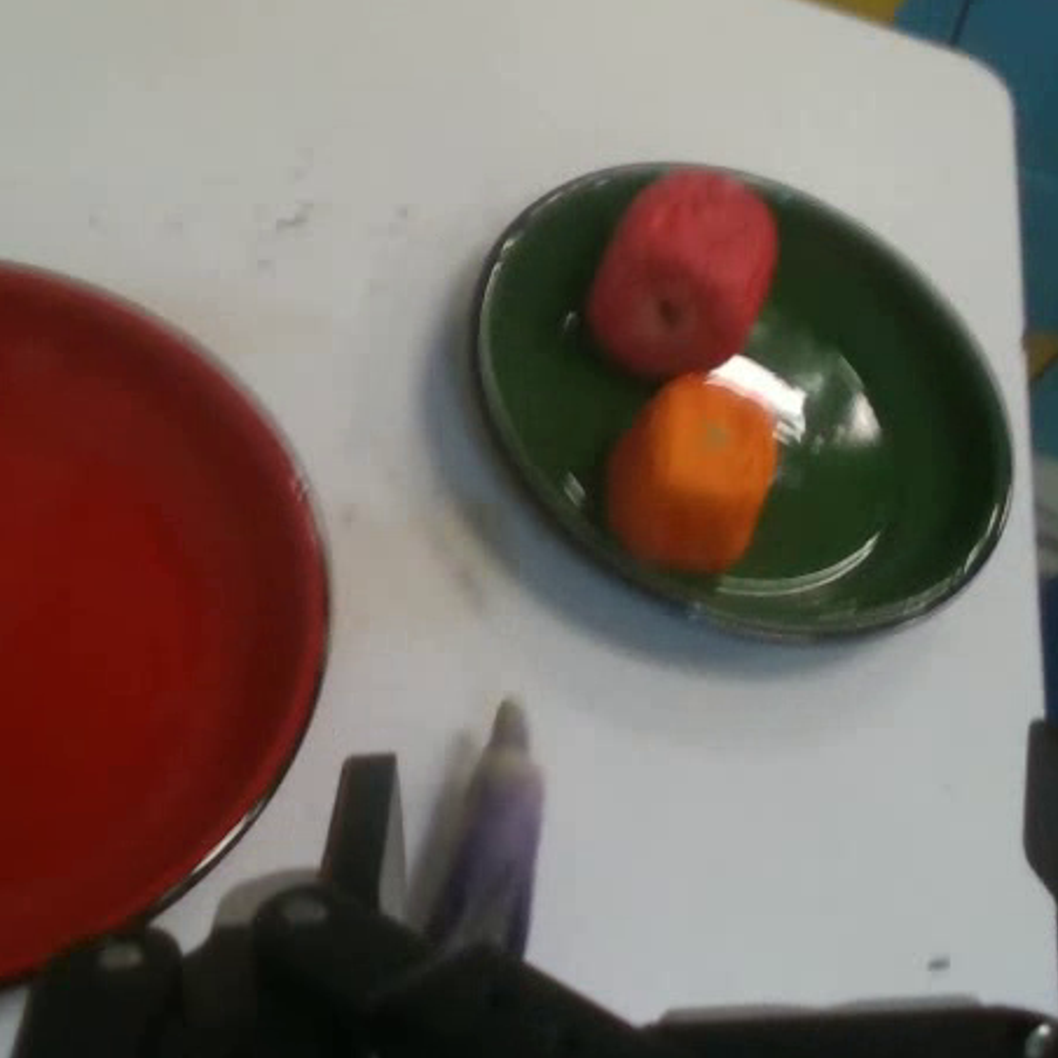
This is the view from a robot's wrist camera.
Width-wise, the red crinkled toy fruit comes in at 6.2 cm.
